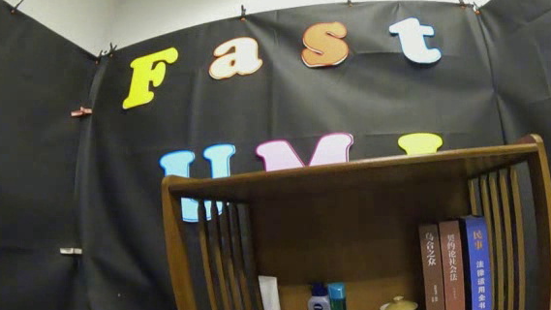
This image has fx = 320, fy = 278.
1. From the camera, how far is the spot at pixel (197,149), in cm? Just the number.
122.8
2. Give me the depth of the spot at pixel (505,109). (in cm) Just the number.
98.0
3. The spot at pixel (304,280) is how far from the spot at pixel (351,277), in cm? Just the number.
11.2
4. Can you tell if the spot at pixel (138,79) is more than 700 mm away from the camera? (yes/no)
Yes
